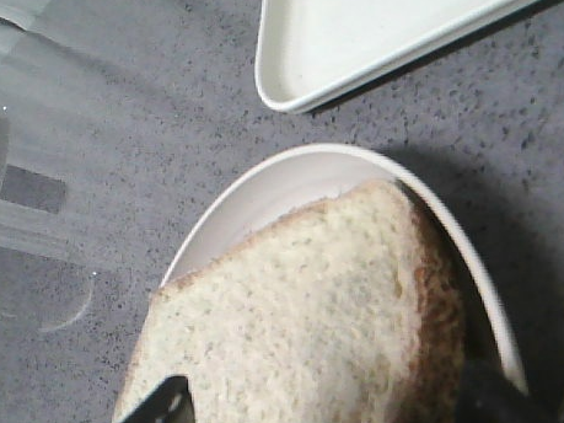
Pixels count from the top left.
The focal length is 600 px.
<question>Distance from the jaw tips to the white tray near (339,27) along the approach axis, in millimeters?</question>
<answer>179 millimeters from the fingertips.</answer>
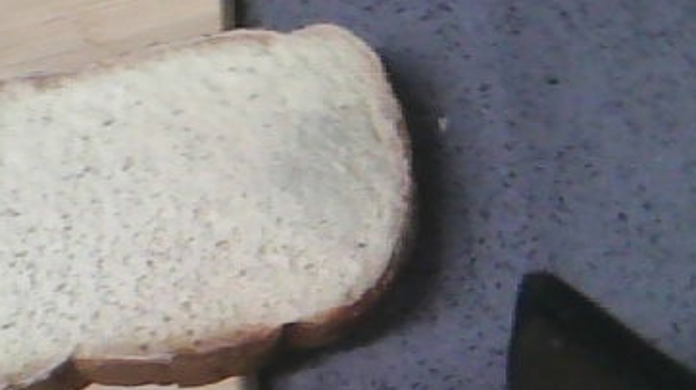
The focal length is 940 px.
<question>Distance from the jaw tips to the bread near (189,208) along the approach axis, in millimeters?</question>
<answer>146 millimeters from the fingertips.</answer>
